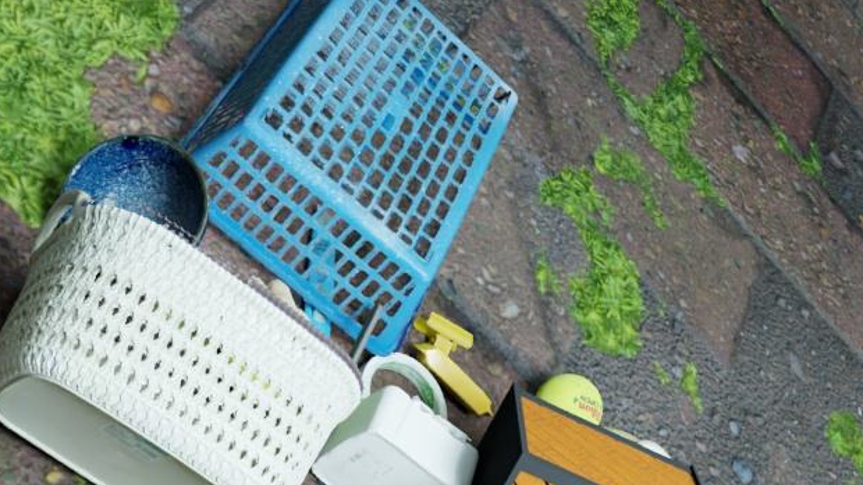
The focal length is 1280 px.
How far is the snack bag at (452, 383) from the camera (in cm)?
115.7
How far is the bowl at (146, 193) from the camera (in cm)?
98.0
